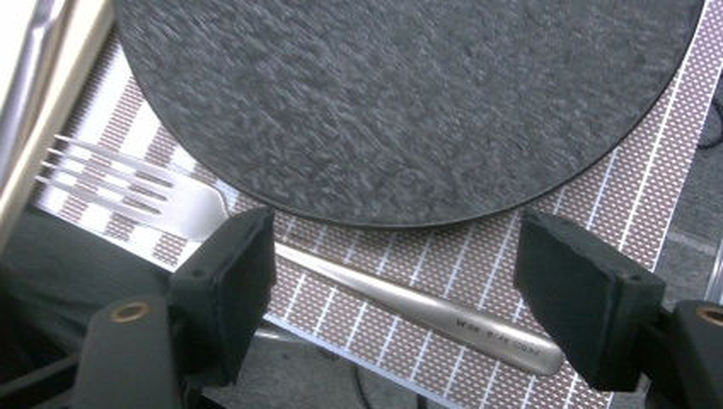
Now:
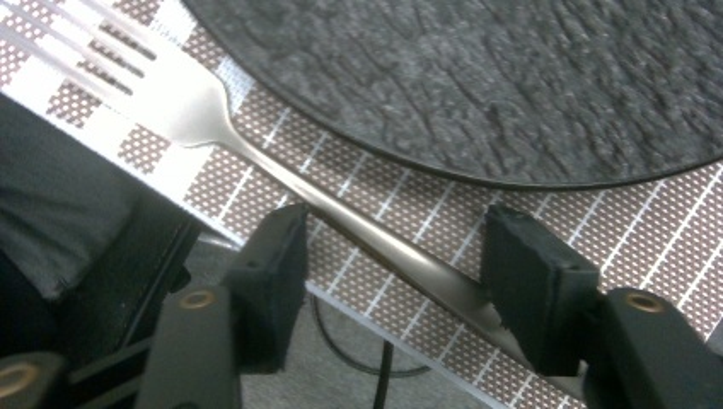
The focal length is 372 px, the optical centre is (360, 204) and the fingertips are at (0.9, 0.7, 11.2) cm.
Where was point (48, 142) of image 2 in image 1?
[103, 258]
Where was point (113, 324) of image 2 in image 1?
out of view
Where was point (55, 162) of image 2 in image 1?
[108, 274]
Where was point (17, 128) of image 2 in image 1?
[81, 252]
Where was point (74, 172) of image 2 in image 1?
[122, 280]
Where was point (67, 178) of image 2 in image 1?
[117, 285]
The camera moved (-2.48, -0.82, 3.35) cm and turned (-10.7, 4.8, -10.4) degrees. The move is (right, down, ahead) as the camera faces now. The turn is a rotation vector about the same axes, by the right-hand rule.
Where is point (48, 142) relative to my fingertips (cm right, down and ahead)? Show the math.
In image 1: (103, 258)
Lens distortion: small
With the camera's turn undone = (103, 258) rotated by (10.7, -4.8, 10.4) degrees = (54, 136)
Disparity in x = 54 - 48 = 6 px, too small to triangulate
Depth: about 20.1 cm
Right of the camera: about -17.1 cm
Down from the camera: about -3.4 cm
From the fingertips = (right, down, depth) - fingertips = (-17.1, -3.4, 20.1) - (0.9, 0.7, 11.2) = (-18.0, -4.1, 8.9) cm
Between the fingers? no
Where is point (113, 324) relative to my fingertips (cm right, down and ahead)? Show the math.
In image 1: out of view, so can't triangulate
Depth: about 25.3 cm
Right of the camera: about -17.0 cm
Down from the camera: about 8.3 cm
From the fingertips = (right, down, depth) - fingertips = (-17.0, 8.3, 25.3) - (0.9, 0.7, 11.2) = (-17.9, 7.6, 14.1) cm
Between the fingers? no
